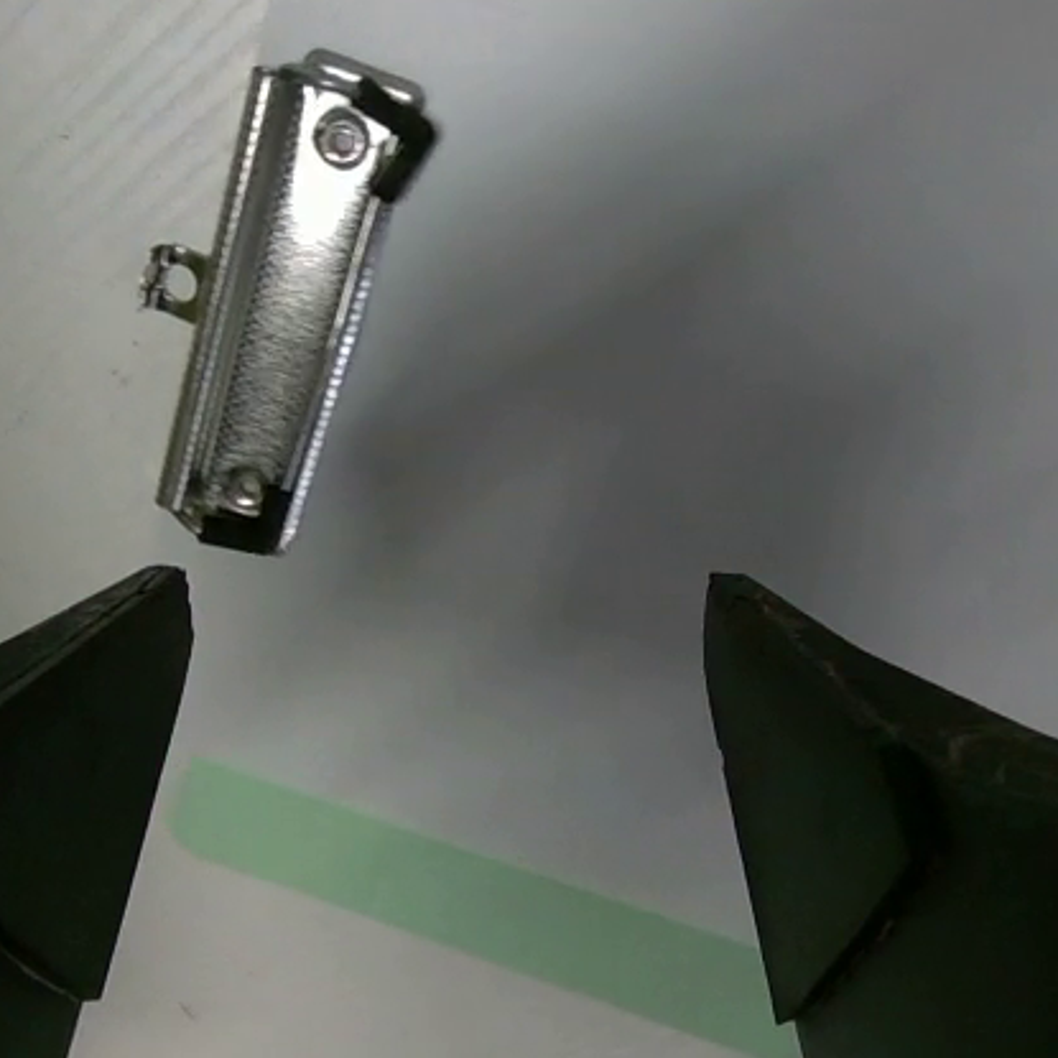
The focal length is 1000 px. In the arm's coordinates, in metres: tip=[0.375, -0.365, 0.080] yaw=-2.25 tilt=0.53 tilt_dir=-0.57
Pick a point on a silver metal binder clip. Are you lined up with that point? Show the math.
Silver metal binder clip: at (335, 138)
Going straight down, the gripper lands at: (471, 466)
Error right in the image ≈ -0.023 m
Error up in the image ≈ 0.062 m
Image right, in the arm's axes = (cos(yaw), sin(yaw)) = (cos(-2.25), sin(-2.25)) = (-0.628, -0.778)
Image up, in the arm's axes = (-sin(yaw), cos(yaw)) = (0.778, -0.628)
Move = error right * image right + error up * image up = -0.023 * (-0.628, -0.778) + 0.062 * (0.778, -0.628) = (0.063, -0.021) m
Target = tip + move = (0.375, -0.365) + (0.063, -0.021) = (0.438, -0.386) m
Distance to move = sqrt(0.063^2 + (-0.021)^2) = 0.066 m
Lined up (within 0.02 m)? 0.066 >= 0.02, so no
